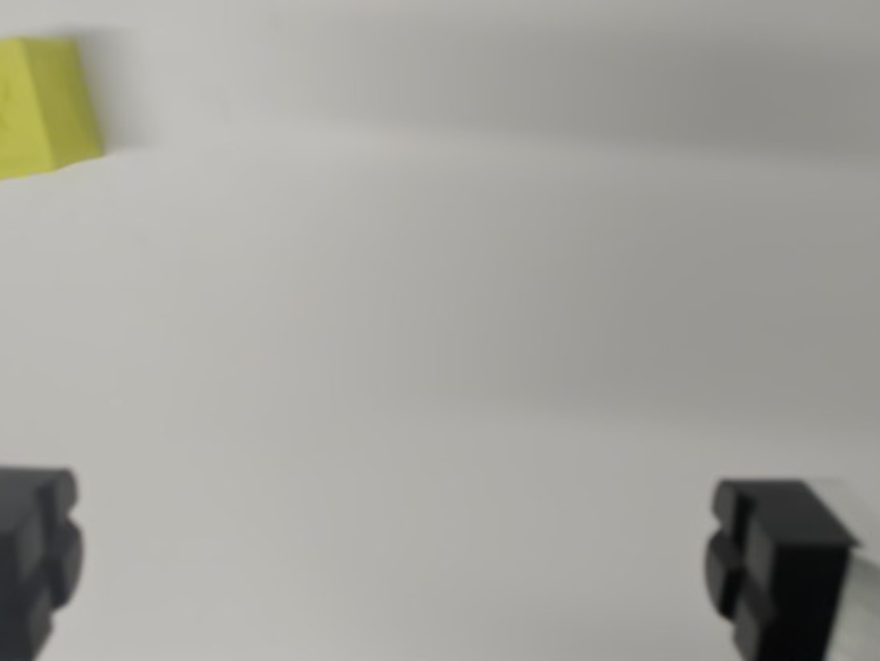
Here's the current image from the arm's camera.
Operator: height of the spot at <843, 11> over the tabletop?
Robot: ~0 mm.
